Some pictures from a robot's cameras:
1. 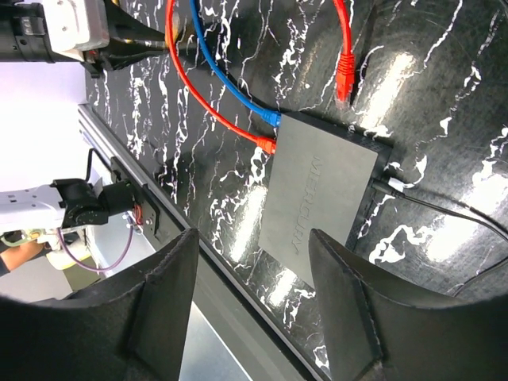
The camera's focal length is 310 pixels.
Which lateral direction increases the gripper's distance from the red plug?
left
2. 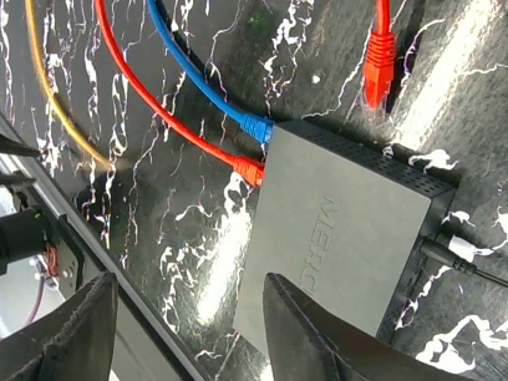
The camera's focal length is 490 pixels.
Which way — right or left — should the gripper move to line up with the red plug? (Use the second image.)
right
